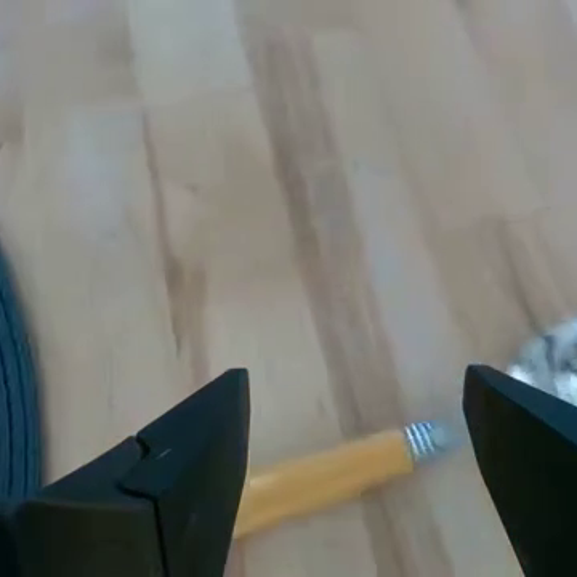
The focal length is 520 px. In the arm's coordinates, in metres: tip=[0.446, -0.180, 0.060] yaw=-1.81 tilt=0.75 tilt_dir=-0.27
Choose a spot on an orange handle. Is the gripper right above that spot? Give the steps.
Orange handle: at (318, 481)
Spot straight below the gripper: (336, 420)
Gap right in the image ≈ -0.006 m
Gap up in the image ≈ -0.017 m
Image right, in the arm's axes = (cos(yaw), sin(yaw)) = (cos(-1.81), sin(-1.81)) = (-0.237, -0.972)
Image up, in the arm's axes = (-sin(yaw), cos(yaw)) = (0.972, -0.237)
Move = gap right * image right + gap up * image up = -0.006 * (-0.237, -0.972) + (-0.017) * (0.972, -0.237) = (-0.015, 0.010) m
New position = tip + move = (0.446, -0.180) + (-0.015, 0.010) = (0.431, -0.170) m
Distance to move = sqrt((-0.015)^2 + 0.010^2) = 0.018 m
Lined up (within 0.02 m)? 0.018 < 0.02, so yes
